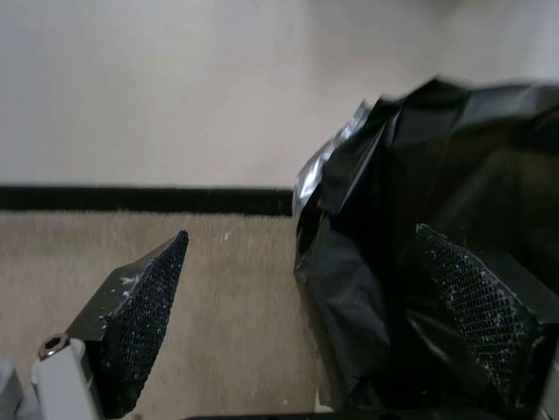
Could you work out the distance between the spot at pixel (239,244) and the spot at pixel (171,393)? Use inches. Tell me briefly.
Just about 8.5 inches.

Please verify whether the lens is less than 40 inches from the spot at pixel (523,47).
yes

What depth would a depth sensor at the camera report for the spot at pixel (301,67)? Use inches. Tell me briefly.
The camera is 17.7 inches from the spot at pixel (301,67).

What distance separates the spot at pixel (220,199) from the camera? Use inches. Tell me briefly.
The spot at pixel (220,199) sits about 23.2 inches away.

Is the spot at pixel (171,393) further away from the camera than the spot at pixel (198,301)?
no

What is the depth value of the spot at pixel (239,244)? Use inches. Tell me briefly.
21.4 inches.

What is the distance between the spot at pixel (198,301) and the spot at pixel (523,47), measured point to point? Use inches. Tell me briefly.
It's about 23.7 inches.

